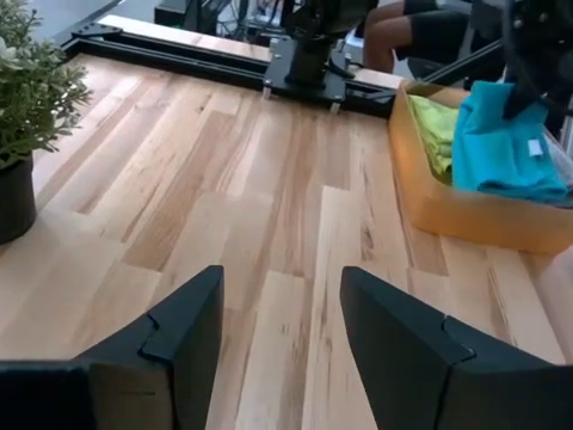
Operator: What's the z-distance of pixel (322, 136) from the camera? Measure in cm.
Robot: 55.8
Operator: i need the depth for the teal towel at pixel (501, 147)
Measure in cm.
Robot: 39.7
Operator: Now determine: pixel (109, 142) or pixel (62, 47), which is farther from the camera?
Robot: pixel (62, 47)
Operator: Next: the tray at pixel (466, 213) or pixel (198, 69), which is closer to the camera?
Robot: tray at pixel (466, 213)
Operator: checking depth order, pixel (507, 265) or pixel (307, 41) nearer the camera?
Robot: pixel (507, 265)
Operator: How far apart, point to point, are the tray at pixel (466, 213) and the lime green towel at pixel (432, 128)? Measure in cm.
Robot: 11.7
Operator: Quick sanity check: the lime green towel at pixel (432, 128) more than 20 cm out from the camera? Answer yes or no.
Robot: Yes
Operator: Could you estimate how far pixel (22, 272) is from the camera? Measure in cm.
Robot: 30.1
